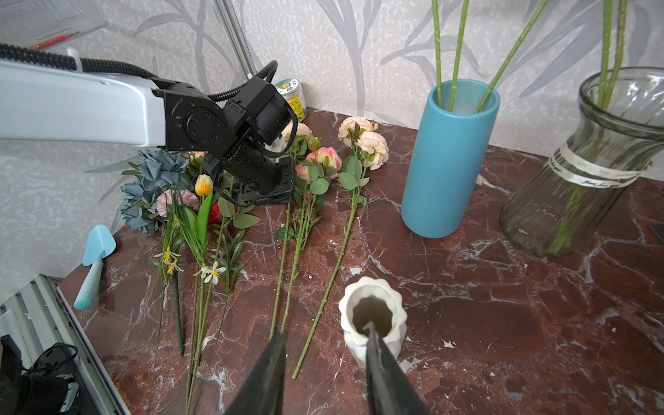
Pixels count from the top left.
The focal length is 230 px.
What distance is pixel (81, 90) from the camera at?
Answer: roughly 193 millimetres
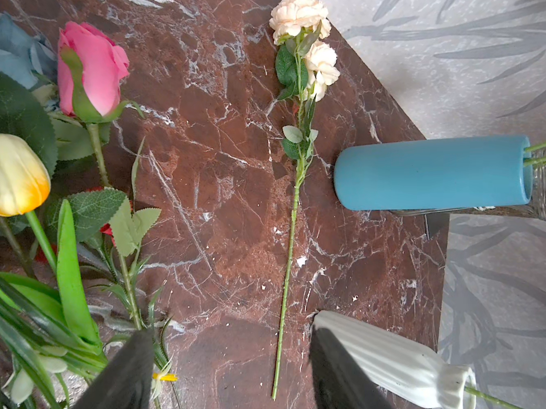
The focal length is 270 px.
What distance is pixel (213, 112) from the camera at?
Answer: roughly 312 millimetres
